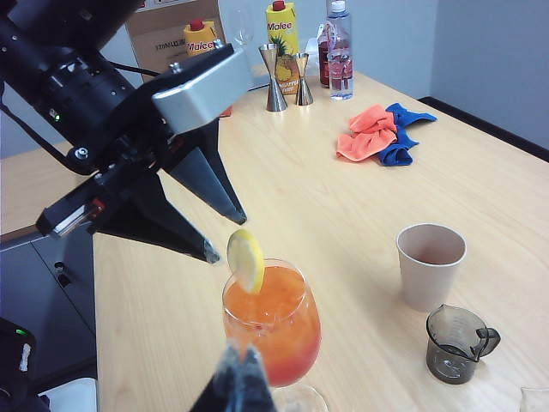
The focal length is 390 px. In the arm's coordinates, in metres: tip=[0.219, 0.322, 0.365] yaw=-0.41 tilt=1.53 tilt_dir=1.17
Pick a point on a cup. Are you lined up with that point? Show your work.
Cup: pixel (431, 249)
Spot straight below the gripper: below the image
Gap right in the image ~ 0.170 m
Gap up in the image ~ 0.324 m
Image right, in the arm's axes = (cos(yaw), sin(yaw)) = (cos(-0.41), sin(-0.41)) = (0.917, -0.399)
Image up, in the arm's axes = (-sin(yaw), cos(yaw)) = (0.399, 0.917)
Move = gap right * image right + gap up * image up = 0.170 * (0.917, -0.399) + 0.324 * (0.399, 0.917) = (0.285, 0.229) m
New position = tip + move = (0.219, 0.322) + (0.285, 0.229) = (0.504, 0.551) m
Length of the move = sqrt(0.285**2 + 0.229**2) = 0.366 m
Lined up (within 0.02 m)? 0.366 >= 0.02, so no
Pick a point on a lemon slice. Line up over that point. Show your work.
Lemon slice: pixel (244, 255)
Spot straight below the gripper: below the image
Gap right in the image ~ -0.033 m
Gap up in the image ~ 0.172 m
Image right, in the arm's axes = (cos(yaw), sin(yaw)) = (cos(-0.41), sin(-0.41)) = (0.917, -0.399)
Image up, in the arm's axes = (-sin(yaw), cos(yaw)) = (0.399, 0.917)
Move = gap right * image right + gap up * image up = -0.033 * (0.917, -0.399) + 0.172 * (0.399, 0.917) = (0.038, 0.171) m
New position = tip + move = (0.219, 0.322) + (0.038, 0.171) = (0.257, 0.493) m
Length of the move = sqrt(0.038**2 + 0.171**2) = 0.175 m
Already lined up (within 0.02 m)? 0.175 >= 0.02, so no
